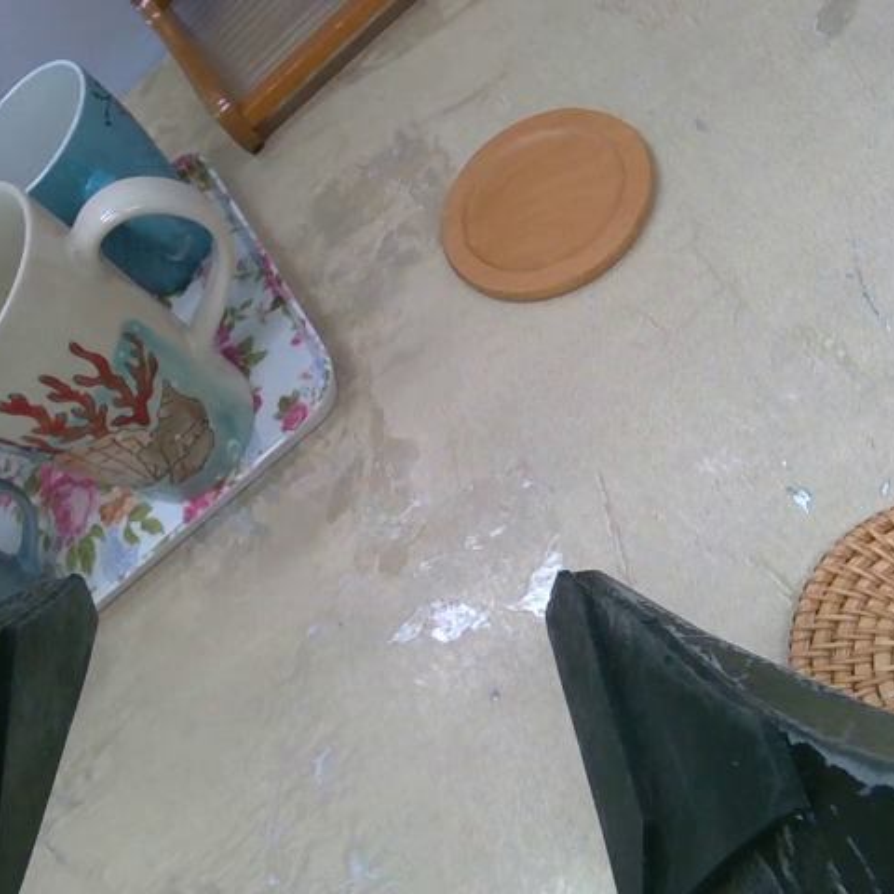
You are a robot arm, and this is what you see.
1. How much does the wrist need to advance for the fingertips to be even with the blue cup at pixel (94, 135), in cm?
25.8 cm
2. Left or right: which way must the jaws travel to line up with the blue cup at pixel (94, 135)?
left
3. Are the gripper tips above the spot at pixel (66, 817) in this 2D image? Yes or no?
yes
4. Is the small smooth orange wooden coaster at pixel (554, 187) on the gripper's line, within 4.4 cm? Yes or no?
no
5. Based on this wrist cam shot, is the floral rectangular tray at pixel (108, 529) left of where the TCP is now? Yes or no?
yes
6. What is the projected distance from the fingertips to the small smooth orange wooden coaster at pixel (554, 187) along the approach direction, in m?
0.223 m
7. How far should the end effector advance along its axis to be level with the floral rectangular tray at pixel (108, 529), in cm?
16.0 cm
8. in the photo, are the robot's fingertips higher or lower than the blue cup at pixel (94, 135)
lower
